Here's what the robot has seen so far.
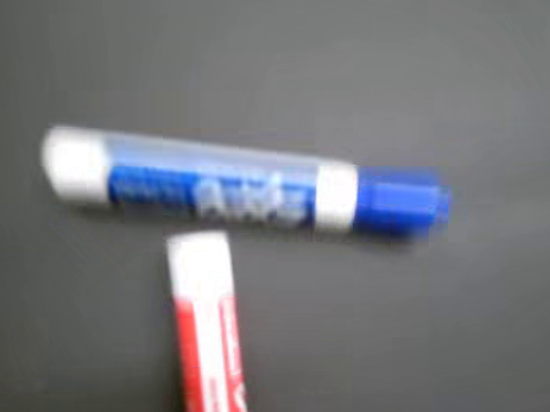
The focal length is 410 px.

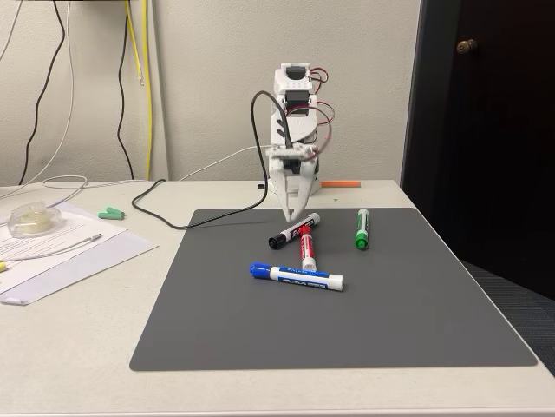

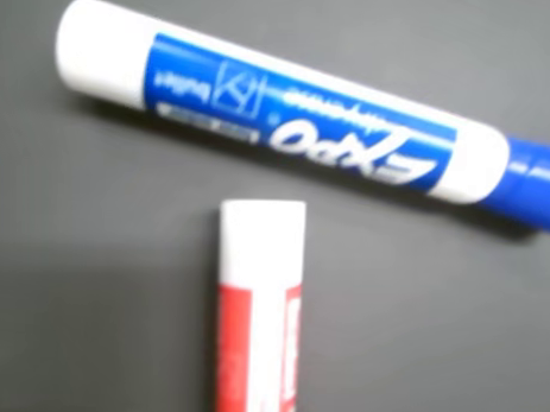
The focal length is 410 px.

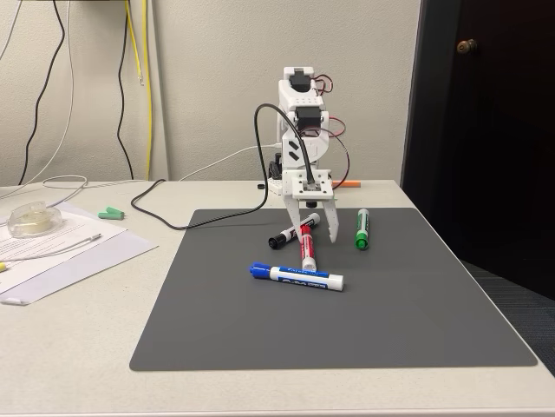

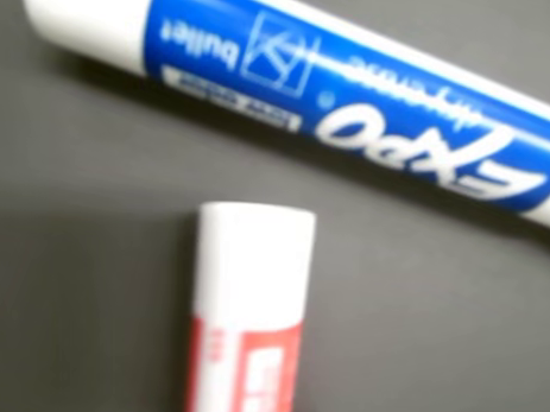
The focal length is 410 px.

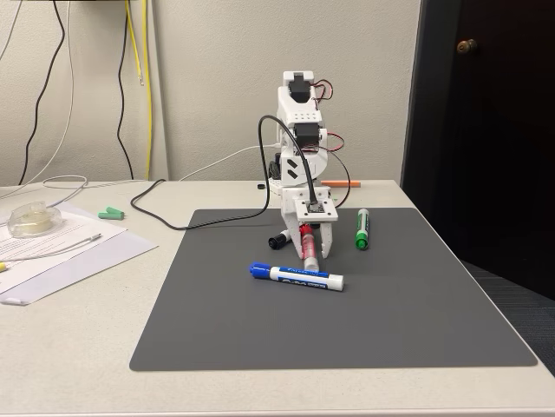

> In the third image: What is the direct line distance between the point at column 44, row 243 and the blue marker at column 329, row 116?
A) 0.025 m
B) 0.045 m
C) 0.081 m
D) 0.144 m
C
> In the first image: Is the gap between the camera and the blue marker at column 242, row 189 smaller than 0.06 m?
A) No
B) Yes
A
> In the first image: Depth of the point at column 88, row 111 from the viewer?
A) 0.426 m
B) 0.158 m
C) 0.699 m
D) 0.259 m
B
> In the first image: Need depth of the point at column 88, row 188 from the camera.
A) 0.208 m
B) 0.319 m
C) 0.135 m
C
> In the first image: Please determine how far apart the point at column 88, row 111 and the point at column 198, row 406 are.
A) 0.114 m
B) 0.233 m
A
